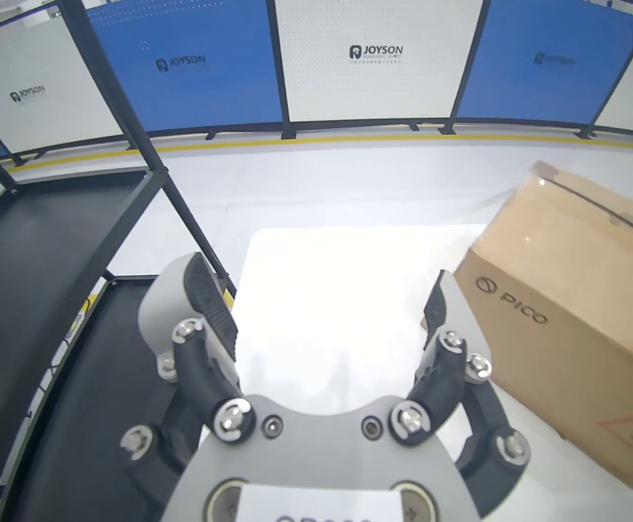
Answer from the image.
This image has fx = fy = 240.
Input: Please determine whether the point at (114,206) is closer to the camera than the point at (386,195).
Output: Yes.
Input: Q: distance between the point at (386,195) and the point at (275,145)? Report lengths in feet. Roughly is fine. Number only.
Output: 4
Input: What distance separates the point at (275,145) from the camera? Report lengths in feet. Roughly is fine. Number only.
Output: 7
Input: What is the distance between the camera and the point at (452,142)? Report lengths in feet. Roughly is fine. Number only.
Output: 7
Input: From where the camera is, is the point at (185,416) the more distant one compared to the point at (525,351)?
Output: No.
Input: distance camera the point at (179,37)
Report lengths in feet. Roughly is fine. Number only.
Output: 5
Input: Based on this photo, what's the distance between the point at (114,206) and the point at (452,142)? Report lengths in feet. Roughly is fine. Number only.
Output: 8
